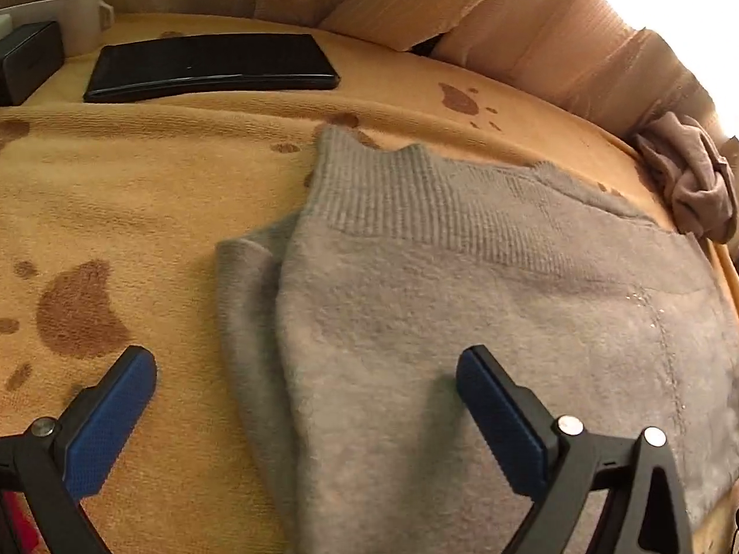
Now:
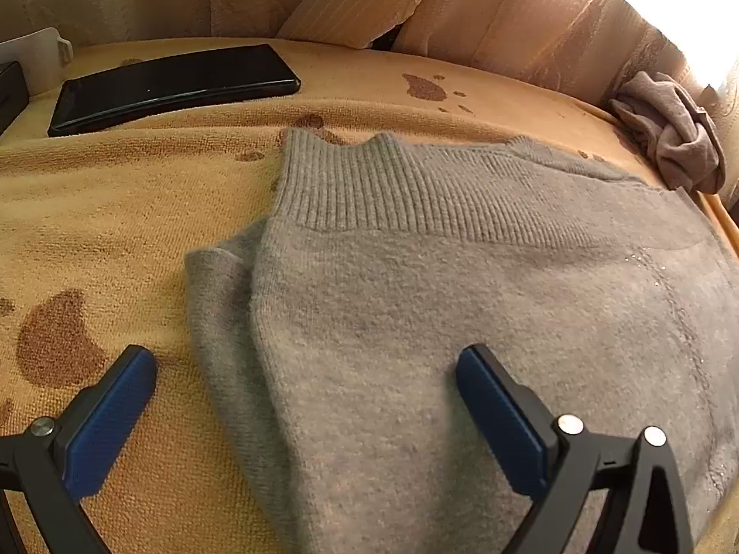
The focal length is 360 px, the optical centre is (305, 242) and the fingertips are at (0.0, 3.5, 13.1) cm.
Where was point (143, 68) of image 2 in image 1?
[184, 43]
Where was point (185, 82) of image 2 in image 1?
[225, 63]
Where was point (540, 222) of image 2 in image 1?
[553, 251]
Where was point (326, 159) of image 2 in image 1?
[360, 162]
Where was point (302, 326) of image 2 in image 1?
[323, 324]
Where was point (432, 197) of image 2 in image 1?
[456, 213]
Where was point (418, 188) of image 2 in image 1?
[445, 203]
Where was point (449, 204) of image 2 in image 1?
[471, 222]
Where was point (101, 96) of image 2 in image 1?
[139, 66]
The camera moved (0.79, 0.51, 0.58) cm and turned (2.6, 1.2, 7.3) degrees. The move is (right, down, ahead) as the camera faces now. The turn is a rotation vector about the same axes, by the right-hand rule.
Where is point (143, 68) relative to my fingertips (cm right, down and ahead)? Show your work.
Same point in image 1: (184, 43)
Lens distortion: too large to triangulate
Estimated depth ≈ 21.4 cm
Right of the camera ≈ -11.4 cm
Down from the camera ≈ -12.3 cm
From the fingertips = (right, down, depth) - fingertips = (-11.4, -12.3, 21.4) - (0.0, 3.5, 13.1) = (-11.4, -15.8, 8.3) cm
Between the fingers? no
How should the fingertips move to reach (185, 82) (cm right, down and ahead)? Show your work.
Same point in image 1: (225, 63)
Lens distortion: too large to triangulate
Estimated depth ≈ 20.3 cm
Right of the camera ≈ -7.6 cm
Down from the camera ≈ -10.2 cm
From the fingertips = (right, down, depth) - fingertips = (-7.6, -10.2, 20.3) - (0.0, 3.5, 13.1) = (-7.6, -13.7, 7.2) cm
Between the fingers? no
